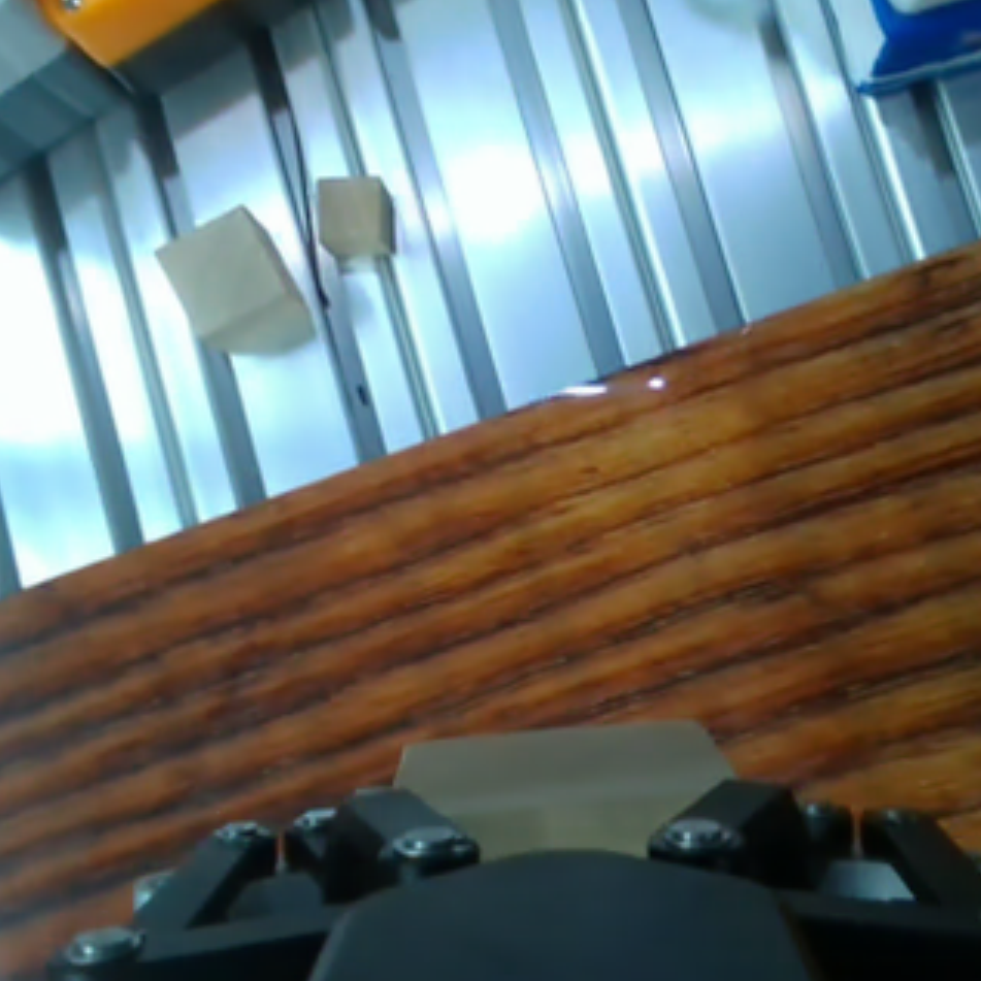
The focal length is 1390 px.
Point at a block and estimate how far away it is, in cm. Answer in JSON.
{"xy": [224, 264], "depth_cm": 41.5}
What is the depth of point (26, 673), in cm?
43.2
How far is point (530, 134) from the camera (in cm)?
44.7
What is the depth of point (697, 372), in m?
0.435
